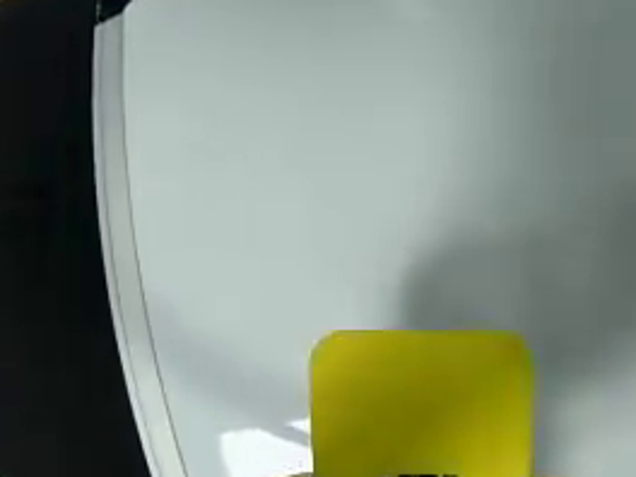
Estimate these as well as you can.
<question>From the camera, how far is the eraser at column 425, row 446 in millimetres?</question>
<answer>90 mm</answer>
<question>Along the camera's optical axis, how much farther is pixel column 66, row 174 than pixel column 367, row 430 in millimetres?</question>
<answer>127 mm</answer>
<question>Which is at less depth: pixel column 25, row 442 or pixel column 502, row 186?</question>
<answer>Pixel column 502, row 186</answer>
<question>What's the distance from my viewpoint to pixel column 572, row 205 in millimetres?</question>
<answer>166 mm</answer>
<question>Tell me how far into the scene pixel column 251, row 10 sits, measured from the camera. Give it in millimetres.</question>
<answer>204 mm</answer>
